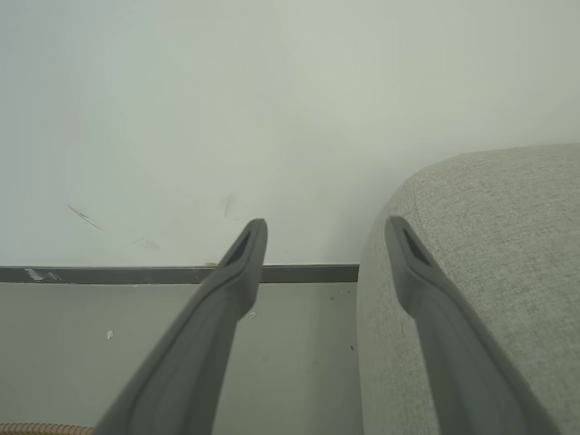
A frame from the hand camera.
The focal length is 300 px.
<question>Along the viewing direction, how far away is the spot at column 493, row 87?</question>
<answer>0.299 m or so.</answer>
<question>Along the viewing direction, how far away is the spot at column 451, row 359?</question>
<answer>0.058 m or so.</answer>
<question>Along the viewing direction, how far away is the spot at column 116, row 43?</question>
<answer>0.321 m or so.</answer>
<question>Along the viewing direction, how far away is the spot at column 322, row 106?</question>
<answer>0.338 m or so.</answer>
